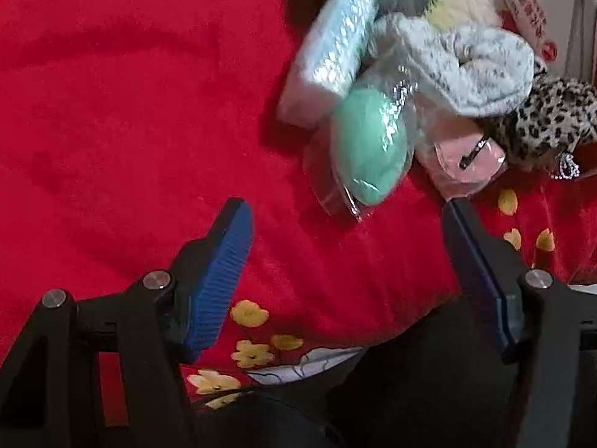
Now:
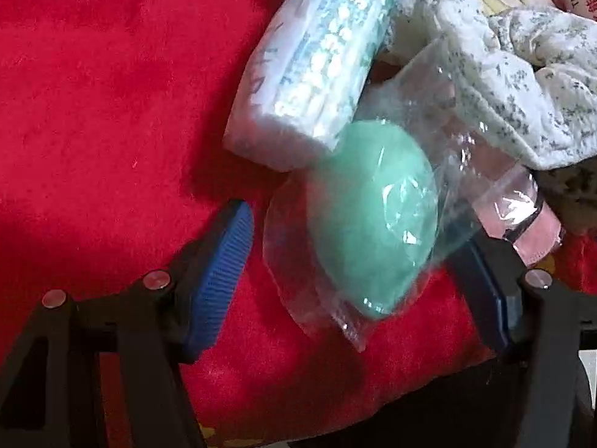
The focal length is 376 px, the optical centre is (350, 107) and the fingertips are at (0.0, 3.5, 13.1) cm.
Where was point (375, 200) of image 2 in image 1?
[368, 126]
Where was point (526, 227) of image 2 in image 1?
[475, 154]
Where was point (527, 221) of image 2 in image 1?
[476, 150]
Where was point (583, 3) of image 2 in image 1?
[521, 11]
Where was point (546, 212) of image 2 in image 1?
[492, 146]
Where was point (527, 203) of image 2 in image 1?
[472, 138]
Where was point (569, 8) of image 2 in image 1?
[512, 17]
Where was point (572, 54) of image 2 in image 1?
[488, 55]
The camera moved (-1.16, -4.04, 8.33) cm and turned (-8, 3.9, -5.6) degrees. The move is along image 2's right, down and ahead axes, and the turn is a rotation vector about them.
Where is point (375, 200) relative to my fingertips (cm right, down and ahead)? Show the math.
In image 1: (368, 126)
Lens distortion: small
Without the rotation = (368, 126) rotated by (8, -3.9, 5.6) degrees = (343, 74)
Disparity in y = 74 - 200 = -126 px
Pixels from centre = 74 - 107 = -33 px
Depth = (focal length * move down - pixels from centre * move ahead) / disparity = (376 * (-4.04) - (-33) * 8.33) / (-126) = (-1519.04 - (-274.89)) / (-126) = -1244.15 / (-126) = 9.9 cm
Right of the camera = (x - centre x) * depth / focal length = (375 - 350) * 9.9 / 376 = 0.7 cm
Down from the camera = (y - centre y) * depth / focal length = (200 - 107) * 9.9 / 376 = 2.4 cm
From the fingertips = (right, down, depth) - fingertips = (0.7, 2.4, 9.9) - (0.0, 3.5, 13.1) = (0.7, -1.1, -3.2) cm
Is that point where the fingertips would close? no
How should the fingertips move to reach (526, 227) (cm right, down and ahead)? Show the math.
In image 1: (475, 154)
Lens distortion: too large to triangulate
Depth by eye ~ 12.6 cm
Right of the camera ~ 6.6 cm
Down from the camera ~ 4.6 cm
From the fingertips = (right, down, depth) - fingertips = (6.6, 4.6, 12.6) - (0.0, 3.5, 13.1) = (6.6, 1.1, -0.5) cm
Is that point where the fingertips would close? no
